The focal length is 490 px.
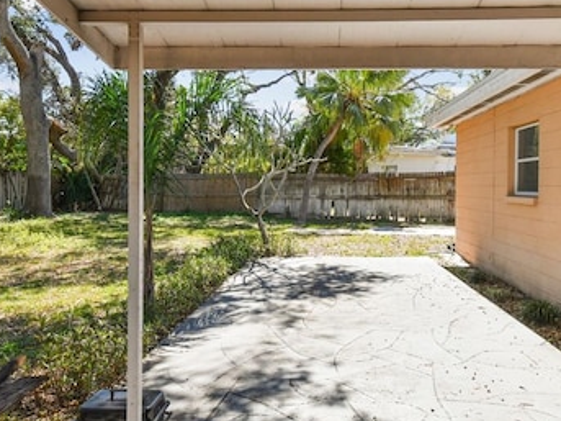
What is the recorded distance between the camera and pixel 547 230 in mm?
5594

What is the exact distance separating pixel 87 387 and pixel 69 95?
68.8ft

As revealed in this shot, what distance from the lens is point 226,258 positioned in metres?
8.10

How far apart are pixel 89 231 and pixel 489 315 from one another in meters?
10.2

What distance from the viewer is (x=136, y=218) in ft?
8.42

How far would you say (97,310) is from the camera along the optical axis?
5.55 meters

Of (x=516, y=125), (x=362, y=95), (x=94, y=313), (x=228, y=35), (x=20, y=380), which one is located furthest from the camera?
(x=362, y=95)

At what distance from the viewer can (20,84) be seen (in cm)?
1513

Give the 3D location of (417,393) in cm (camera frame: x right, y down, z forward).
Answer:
(93, 123, 326)

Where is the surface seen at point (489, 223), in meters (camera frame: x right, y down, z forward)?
(3.35, 0.21, 7.53)

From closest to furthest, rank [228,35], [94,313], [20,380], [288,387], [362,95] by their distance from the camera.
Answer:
1. [20,380]
2. [228,35]
3. [288,387]
4. [94,313]
5. [362,95]

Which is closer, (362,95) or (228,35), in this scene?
(228,35)

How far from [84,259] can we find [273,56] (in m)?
7.05

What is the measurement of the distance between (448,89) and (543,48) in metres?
19.6

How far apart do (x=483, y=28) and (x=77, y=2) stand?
7.01ft

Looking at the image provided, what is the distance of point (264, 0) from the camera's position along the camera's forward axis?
7.72 ft

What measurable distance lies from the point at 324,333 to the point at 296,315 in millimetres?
676

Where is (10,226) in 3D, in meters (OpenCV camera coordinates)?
(-6.71, 0.39, 12.72)

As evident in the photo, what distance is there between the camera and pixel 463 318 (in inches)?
194

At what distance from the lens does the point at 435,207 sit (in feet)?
52.3

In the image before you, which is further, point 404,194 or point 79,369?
point 404,194

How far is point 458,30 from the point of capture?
2.64 meters

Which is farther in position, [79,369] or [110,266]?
[110,266]
